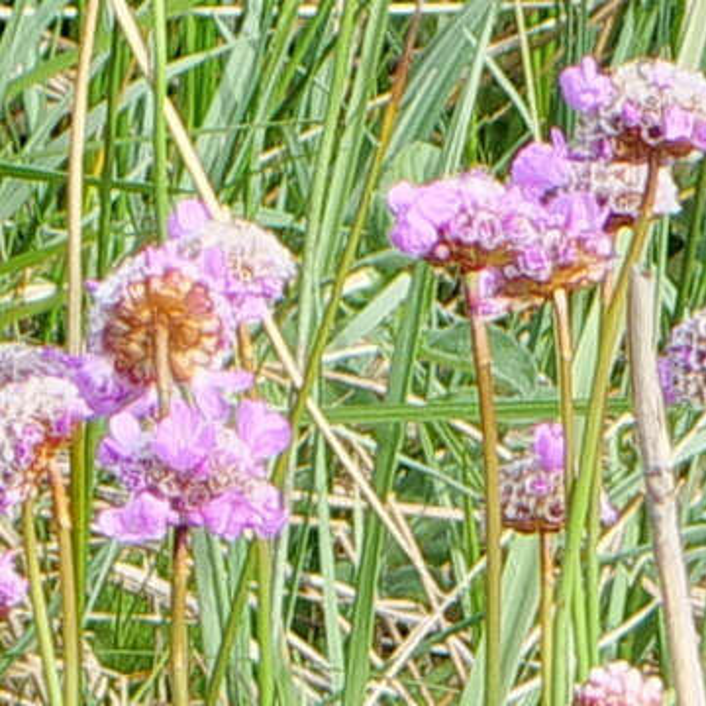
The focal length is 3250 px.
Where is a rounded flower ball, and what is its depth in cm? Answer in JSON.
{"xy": [195, 471], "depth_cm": 37.7}
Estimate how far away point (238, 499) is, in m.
0.381
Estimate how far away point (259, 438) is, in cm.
38.9
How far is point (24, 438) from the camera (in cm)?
37.9
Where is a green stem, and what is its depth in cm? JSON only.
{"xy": [599, 420], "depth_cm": 39.8}
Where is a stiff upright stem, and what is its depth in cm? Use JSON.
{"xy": [565, 385], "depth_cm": 40.5}
